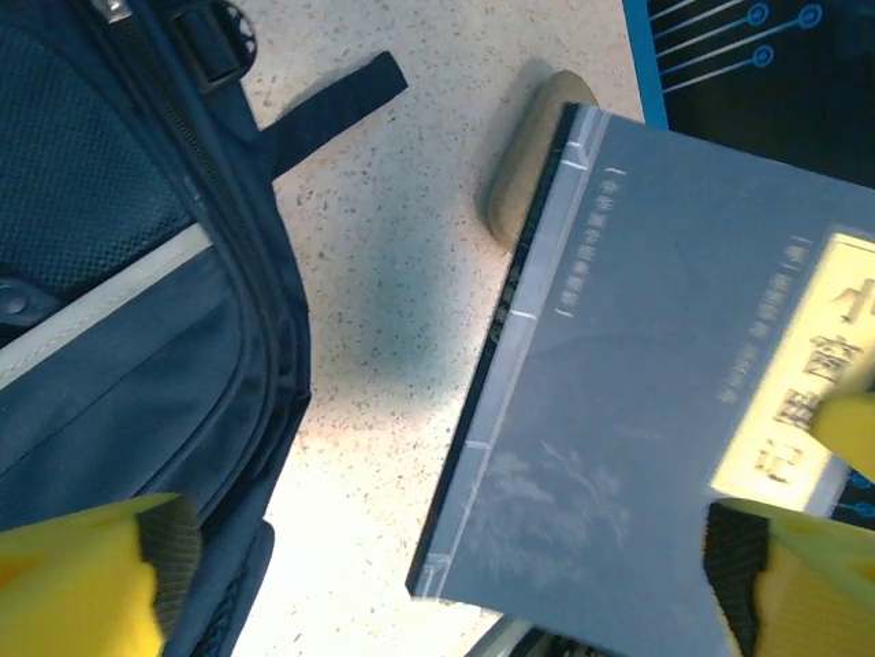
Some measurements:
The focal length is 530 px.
> how far is the backpack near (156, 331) off the gripper centerline, left or right (m)? Digits only. Count right as positive.
-0.101
> Am I to the right of the black strap buckle near (213, 33), meaning I should slide left?
yep
> Compute the x-y correction (gripper frame, no approach) needed to point the gripper at the navy book near (688, 300). (Unit: m) Digits only. Positive means right and down.
(+0.078, -0.003)
> The black strap buckle near (213, 33): how far above or below the gripper axis, as the wrist camera sees it (m)? Digits only. Positive means down.
-0.082
> distance camera the backpack
(Unit: m) Digits only.
0.185
> Check whether the yellow label lies right of the TCP.
yep
> After going 0.28 metres forward, am I still short of the black strap buckle near (213, 33)?
nope
